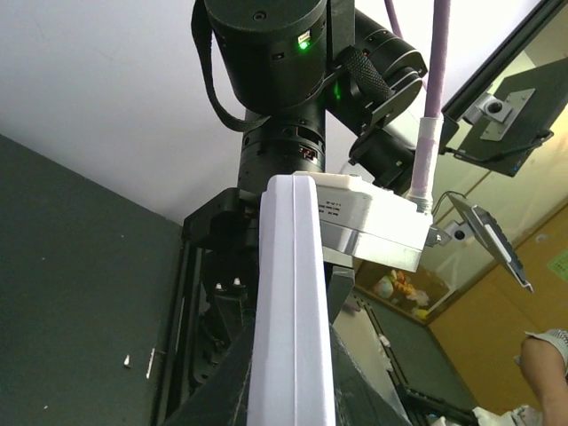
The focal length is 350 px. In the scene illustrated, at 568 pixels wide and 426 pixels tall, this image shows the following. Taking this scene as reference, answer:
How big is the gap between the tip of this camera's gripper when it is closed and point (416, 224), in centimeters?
7.4

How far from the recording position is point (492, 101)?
71.7 cm

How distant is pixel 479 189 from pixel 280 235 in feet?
10.929

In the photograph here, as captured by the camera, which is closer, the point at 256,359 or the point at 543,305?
the point at 256,359

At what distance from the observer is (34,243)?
0.455 meters

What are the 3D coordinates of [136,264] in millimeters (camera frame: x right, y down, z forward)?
(-236, 78, 549)

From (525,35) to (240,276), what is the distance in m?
0.802

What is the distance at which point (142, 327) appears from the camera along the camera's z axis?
1.533ft

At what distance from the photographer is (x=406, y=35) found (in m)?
0.667

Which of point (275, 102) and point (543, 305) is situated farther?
point (543, 305)

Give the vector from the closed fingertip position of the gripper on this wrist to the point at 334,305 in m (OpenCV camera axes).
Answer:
(0.026, 0.017, 0.096)

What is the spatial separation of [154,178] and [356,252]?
0.674 metres

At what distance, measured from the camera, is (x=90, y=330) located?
0.415 m

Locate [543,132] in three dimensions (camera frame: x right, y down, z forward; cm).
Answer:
(42.6, -13.7, 56.8)

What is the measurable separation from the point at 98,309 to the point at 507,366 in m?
3.397

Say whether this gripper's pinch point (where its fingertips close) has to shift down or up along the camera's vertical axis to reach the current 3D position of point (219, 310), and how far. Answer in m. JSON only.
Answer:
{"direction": "down", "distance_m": 0.021}

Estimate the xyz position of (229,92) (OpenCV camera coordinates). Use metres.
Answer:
(-0.103, -0.227, 0.641)

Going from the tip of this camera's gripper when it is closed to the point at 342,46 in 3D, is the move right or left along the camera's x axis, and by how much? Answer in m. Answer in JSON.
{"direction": "right", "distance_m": 0.033}

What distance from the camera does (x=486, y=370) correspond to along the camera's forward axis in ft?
9.774

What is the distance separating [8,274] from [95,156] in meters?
0.339

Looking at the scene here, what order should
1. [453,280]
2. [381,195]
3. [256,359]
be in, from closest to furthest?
[256,359]
[381,195]
[453,280]

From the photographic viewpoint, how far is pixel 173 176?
2.384 feet

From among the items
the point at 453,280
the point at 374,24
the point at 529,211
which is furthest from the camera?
the point at 453,280

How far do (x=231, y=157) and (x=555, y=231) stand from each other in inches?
138.01

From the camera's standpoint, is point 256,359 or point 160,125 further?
point 160,125

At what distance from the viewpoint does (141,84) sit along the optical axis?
0.632m

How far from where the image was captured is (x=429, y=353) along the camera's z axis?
321.6 centimetres
